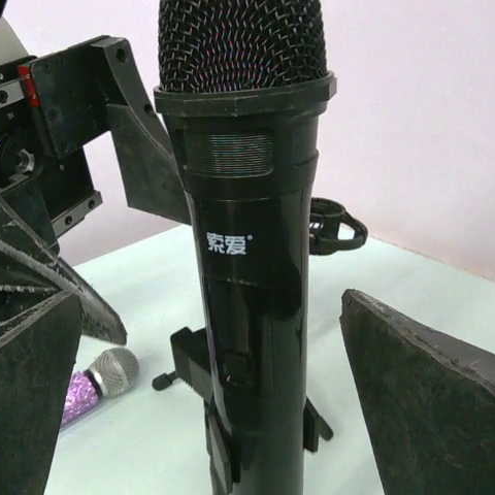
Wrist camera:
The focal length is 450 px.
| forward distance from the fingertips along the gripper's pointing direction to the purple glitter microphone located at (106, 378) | 0.11 m |
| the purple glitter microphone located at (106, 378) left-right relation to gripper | left |
